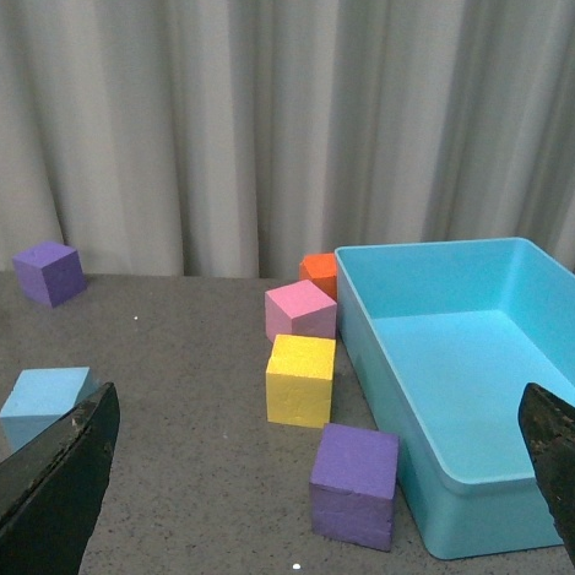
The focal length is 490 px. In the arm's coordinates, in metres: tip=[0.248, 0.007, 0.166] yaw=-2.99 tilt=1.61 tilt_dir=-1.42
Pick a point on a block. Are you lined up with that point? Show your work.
Block: pixel (354, 471)
Going straight down, the gripper lands: below the image
Error right in the image ~ 0.047 m
Error up in the image ~ 0.167 m
Image right, in the arm's axes = (cos(yaw), sin(yaw)) = (cos(-2.99), sin(-2.99)) = (-0.989, -0.151)
Image up, in the arm's axes = (-sin(yaw), cos(yaw)) = (0.151, -0.989)
Move = error right * image right + error up * image up = 0.047 * (-0.989, -0.151) + 0.167 * (0.151, -0.989) = (-0.021, -0.172) m
New position = tip + move = (0.248, 0.007) + (-0.021, -0.172) = (0.227, -0.165) m
Length of the move = sqrt((-0.021)**2 + (-0.172)**2) = 0.173 m
Lined up (within 0.02 m)? 0.173 >= 0.02, so no
